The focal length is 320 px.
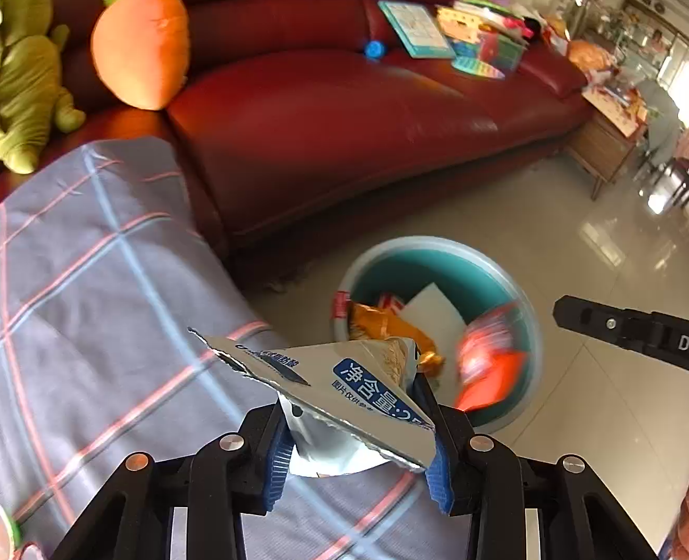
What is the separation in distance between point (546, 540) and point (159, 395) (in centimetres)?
22.1

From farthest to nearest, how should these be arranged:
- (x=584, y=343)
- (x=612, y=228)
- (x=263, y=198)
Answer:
(x=612, y=228) > (x=584, y=343) > (x=263, y=198)

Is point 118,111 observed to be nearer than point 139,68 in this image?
No

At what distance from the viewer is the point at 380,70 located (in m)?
0.700

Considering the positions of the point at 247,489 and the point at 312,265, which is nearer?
the point at 247,489

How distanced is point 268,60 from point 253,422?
0.893 meters

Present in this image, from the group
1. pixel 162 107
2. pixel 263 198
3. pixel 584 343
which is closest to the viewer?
pixel 263 198

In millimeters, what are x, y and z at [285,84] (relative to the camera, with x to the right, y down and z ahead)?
(-128, -420, 589)

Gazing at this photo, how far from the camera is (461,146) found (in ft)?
2.164

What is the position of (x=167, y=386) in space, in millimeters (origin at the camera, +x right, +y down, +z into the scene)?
(-121, 69, 185)

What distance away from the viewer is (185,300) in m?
0.222

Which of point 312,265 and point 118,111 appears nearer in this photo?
point 118,111

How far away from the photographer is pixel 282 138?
19.22 inches

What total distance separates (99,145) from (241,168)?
234 millimetres

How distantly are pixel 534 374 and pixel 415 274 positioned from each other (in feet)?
0.625

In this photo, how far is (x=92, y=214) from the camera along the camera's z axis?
0.863 ft

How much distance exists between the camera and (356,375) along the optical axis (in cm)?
8.0

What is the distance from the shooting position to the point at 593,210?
51.67 inches

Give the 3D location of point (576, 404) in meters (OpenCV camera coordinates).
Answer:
(0.679, 0.353, 0.707)

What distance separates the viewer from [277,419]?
0.277 ft

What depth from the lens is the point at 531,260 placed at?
39.47 inches

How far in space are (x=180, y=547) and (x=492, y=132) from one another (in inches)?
36.89

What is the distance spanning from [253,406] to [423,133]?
590 millimetres
